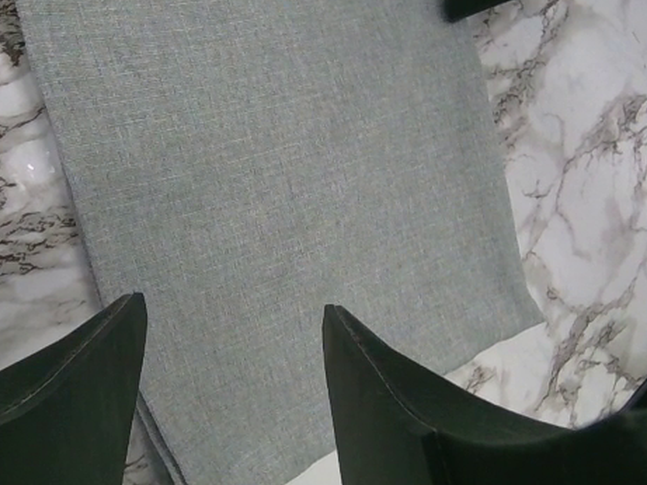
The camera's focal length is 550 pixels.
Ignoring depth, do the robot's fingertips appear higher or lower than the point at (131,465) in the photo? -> Higher.
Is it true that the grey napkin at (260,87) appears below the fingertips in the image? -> No.
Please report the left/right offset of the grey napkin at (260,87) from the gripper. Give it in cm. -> 1.0 cm to the right.
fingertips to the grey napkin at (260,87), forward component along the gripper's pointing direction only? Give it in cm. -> 14.5 cm.
